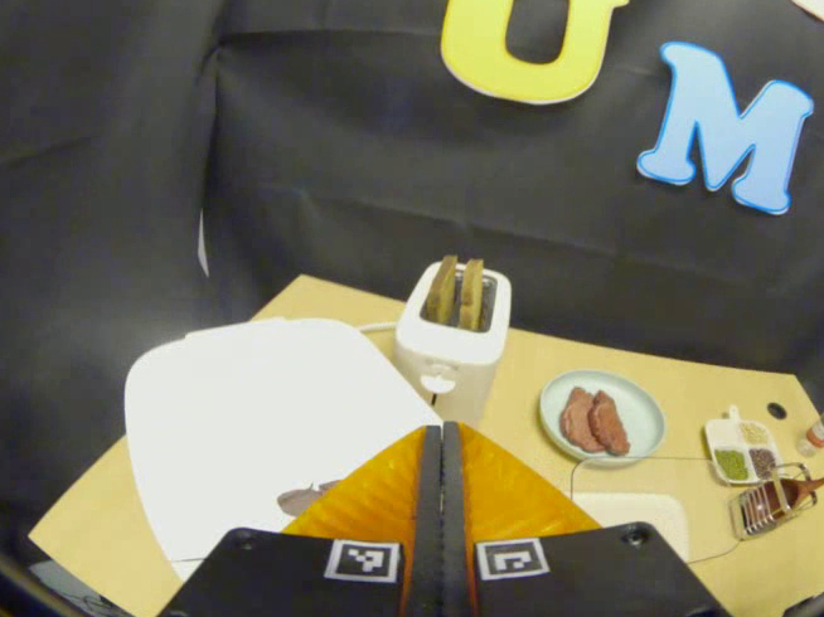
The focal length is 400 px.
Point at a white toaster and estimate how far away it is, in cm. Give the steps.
Pixel: (447, 356)
Opposite edges: (397, 322), (500, 355)
Span in pixels = sqrt((500 - 397)**2 + (355 - 322)**2) = 108 px
Actual span ~ 13.7 cm
Distance from the camera = focal length * actual span / span in pixels = 400 * 13.7 / 108 = 50.7 cm
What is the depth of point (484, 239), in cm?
81.1
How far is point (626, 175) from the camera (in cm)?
69.1
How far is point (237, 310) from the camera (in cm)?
102.1
